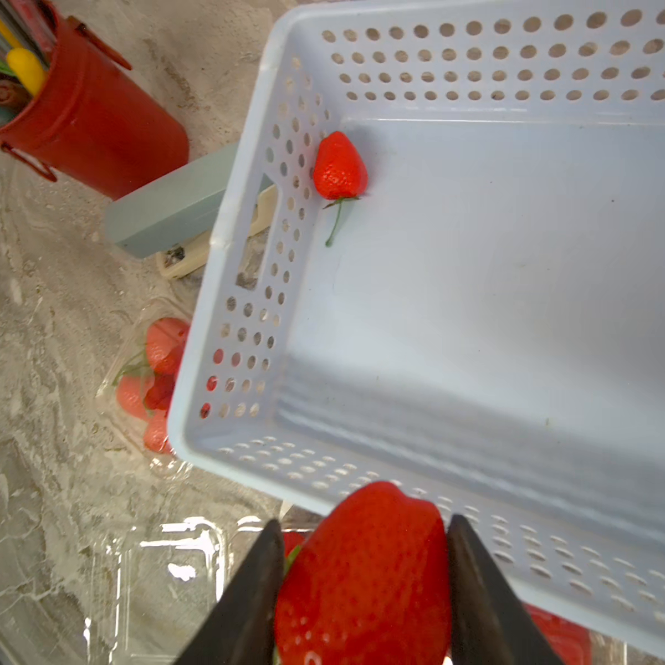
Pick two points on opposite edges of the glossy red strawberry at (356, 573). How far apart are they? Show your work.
Real span ≈ 3.5 cm
Opposite edges: (287, 573), (448, 573)
Span in pixels = 448 - 287 = 161 px
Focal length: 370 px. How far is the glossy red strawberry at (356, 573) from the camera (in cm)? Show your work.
Depth = focal length × real span / span in pixels = 370 × 3.5 / 161 = 8.0 cm
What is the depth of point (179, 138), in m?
0.335
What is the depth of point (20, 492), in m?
0.344
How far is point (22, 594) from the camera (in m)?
0.323
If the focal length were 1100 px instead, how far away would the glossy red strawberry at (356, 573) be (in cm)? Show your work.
Depth = focal length × real span / span in pixels = 1100 × 3.5 / 161 = 23.9 cm
